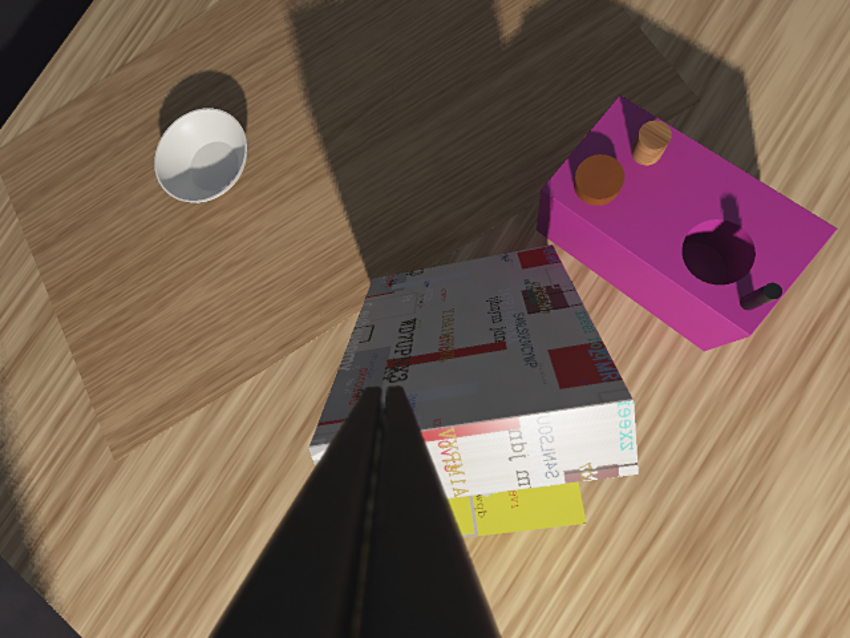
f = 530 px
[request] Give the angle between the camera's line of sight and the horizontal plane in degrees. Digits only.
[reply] 76
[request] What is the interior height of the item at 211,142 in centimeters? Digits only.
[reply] 2.1
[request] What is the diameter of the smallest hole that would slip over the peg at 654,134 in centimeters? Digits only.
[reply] 1.8
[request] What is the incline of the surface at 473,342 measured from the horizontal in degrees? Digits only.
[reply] 53
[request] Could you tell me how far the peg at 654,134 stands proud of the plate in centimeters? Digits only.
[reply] 2.1
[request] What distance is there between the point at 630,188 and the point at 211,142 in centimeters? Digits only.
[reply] 35.8
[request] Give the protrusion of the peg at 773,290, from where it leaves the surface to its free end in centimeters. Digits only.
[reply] 3.1
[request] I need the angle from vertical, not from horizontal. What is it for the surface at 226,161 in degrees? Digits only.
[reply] 90
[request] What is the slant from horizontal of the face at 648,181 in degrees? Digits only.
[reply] 0
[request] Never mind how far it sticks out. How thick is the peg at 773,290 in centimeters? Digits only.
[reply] 0.9
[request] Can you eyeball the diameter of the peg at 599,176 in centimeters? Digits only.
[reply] 2.9
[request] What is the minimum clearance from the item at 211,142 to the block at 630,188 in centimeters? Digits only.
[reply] 24.5
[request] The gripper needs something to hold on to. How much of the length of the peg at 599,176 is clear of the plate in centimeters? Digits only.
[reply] 1.0
